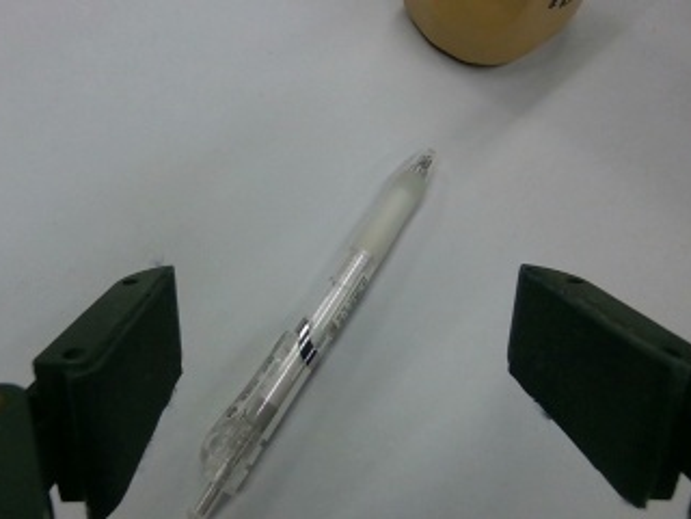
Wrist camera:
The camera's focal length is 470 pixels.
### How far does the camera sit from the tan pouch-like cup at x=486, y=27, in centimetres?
19.3 cm.

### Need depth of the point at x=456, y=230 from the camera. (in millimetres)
179 mm.

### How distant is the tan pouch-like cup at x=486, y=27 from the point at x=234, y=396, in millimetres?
171 mm.

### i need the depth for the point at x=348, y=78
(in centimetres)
20.7 cm.

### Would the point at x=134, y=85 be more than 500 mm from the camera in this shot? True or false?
False.

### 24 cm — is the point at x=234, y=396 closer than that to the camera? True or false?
True.

